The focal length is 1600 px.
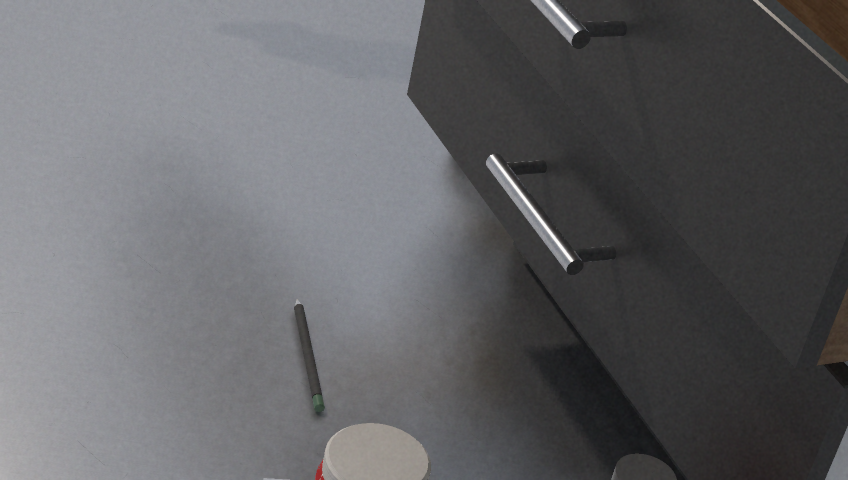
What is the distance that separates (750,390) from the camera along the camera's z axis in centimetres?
81.4

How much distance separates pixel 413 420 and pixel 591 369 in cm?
16.1

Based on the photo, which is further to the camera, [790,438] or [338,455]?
[338,455]

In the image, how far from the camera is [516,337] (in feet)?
4.021

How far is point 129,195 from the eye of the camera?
129.2 centimetres

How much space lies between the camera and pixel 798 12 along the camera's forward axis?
1.036 metres

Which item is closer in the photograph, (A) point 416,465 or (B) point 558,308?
(A) point 416,465

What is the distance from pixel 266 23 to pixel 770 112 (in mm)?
924

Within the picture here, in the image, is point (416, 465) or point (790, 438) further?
point (416, 465)

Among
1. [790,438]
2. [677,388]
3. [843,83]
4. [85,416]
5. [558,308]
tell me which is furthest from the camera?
[558,308]

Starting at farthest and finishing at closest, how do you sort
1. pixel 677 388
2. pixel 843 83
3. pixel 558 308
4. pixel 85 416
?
pixel 558 308 → pixel 85 416 → pixel 677 388 → pixel 843 83

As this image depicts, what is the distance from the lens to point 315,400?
111.4 cm

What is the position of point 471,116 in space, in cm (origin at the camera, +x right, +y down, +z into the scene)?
(3.2, -8.3, 108.0)

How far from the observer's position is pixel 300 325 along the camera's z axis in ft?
3.871

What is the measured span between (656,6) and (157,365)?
0.488m

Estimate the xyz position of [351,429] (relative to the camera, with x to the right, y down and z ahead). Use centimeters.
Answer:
(-4.1, 10.7, 90.7)

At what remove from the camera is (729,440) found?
83.5cm

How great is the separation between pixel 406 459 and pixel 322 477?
0.157 ft

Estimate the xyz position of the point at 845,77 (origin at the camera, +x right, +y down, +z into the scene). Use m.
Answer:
(0.178, -0.068, 0.676)

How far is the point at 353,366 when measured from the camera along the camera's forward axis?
3.812ft

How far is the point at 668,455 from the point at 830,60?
48.7cm

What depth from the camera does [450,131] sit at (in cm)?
111.2

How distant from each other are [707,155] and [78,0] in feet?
3.050
